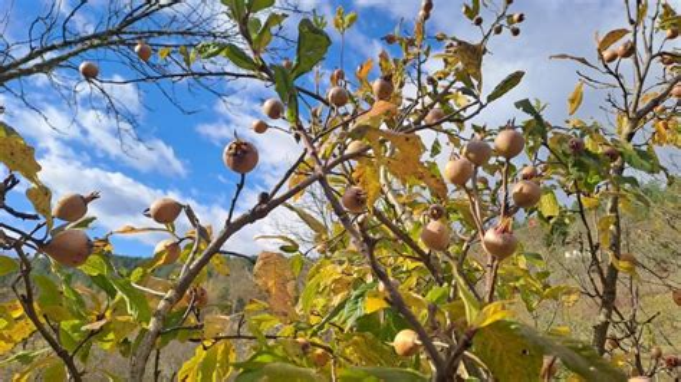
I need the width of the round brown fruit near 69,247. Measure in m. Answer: 0.030
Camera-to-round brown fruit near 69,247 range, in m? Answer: 0.719
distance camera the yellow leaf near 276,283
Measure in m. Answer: 0.822
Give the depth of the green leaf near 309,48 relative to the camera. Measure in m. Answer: 0.816
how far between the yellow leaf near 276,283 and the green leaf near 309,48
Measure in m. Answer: 0.228
